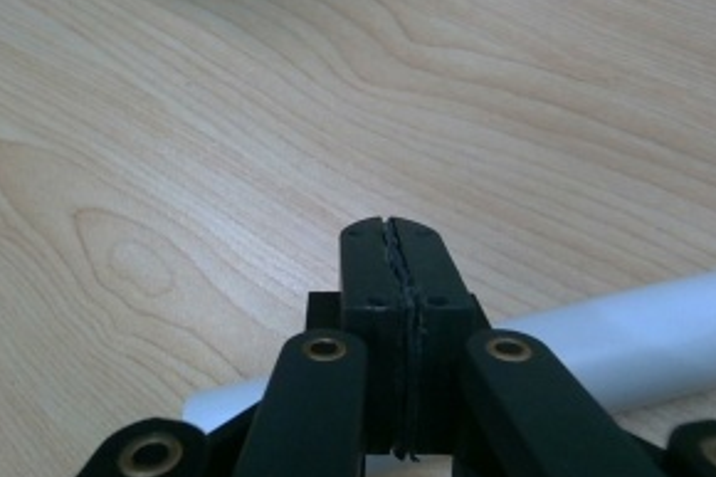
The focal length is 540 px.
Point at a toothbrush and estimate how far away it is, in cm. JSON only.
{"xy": [657, 342], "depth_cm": 9.8}
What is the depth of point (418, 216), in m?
0.16
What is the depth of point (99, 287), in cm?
15.5
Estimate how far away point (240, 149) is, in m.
0.17
